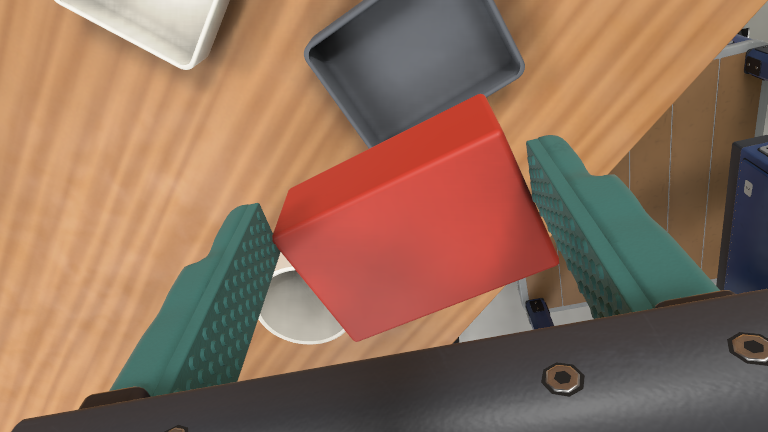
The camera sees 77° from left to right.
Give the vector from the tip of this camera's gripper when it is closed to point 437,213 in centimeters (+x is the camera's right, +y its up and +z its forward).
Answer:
(1.3, -0.4, -0.3)

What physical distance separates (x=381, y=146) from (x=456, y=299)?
0.195 ft

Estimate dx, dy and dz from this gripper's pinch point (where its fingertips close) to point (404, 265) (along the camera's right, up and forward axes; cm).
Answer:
(0.3, -2.2, 0.8)

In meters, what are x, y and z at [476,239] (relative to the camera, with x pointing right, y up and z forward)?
(0.030, -0.008, 0.155)

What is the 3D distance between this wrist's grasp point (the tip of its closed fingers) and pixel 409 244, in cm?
1.6

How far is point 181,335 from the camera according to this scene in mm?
104

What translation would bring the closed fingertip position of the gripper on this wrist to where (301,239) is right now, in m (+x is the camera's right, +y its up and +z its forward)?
(-0.030, -0.013, 0.003)

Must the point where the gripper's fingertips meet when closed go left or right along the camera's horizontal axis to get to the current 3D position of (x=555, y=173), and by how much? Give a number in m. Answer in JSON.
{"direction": "right", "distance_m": 0.040}

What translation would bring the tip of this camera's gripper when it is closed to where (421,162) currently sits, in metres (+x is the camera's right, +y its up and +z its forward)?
(0.008, 0.011, -0.009)

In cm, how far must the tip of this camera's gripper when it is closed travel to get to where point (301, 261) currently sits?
3.8

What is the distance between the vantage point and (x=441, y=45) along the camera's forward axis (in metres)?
0.398

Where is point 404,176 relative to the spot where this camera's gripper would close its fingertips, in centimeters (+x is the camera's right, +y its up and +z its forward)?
(0.3, 0.7, -0.9)

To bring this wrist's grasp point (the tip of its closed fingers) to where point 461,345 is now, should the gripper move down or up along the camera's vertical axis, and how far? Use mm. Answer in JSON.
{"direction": "down", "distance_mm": 23}

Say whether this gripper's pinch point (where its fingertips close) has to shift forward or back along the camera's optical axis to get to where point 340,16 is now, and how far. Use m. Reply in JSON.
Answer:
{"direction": "forward", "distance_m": 0.238}

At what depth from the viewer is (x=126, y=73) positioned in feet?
1.367

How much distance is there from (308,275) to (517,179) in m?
0.075

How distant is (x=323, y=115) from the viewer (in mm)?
433

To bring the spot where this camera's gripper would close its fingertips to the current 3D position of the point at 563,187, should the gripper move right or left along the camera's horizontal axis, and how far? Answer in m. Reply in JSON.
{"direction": "right", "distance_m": 0.039}

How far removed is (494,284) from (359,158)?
64 mm

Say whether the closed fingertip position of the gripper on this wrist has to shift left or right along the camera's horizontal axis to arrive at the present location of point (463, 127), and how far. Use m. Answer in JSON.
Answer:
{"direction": "right", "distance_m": 0.021}
